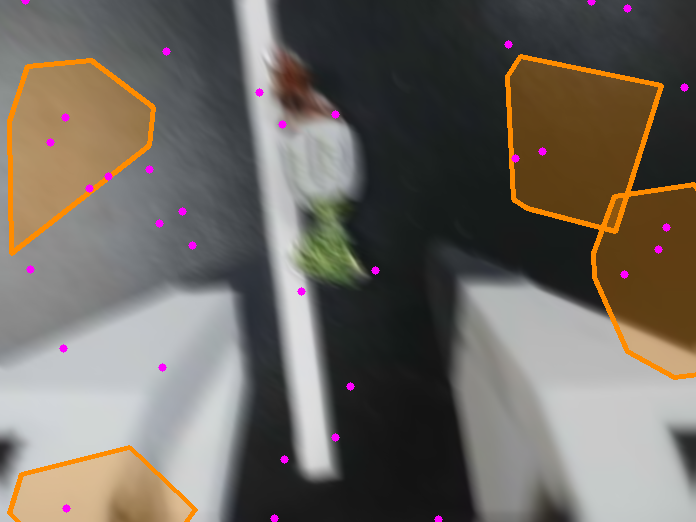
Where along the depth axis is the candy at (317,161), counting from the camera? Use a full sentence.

Measured from the camera, the candy at (317,161) is 8.1 inches away.

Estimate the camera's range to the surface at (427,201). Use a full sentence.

From where the picture was taken, the surface at (427,201) is about 8.7 inches away.

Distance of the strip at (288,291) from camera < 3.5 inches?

no

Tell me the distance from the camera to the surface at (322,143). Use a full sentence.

The distance from the camera to the surface at (322,143) is 8.1 inches.

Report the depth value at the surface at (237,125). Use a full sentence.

From where the picture was taken, the surface at (237,125) is about 8.9 inches away.

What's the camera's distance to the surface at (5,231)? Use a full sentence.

The distance from the camera to the surface at (5,231) is 9.1 inches.

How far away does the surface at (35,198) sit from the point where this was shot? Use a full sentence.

In camera coordinates, the surface at (35,198) has a depth of 9.1 inches.

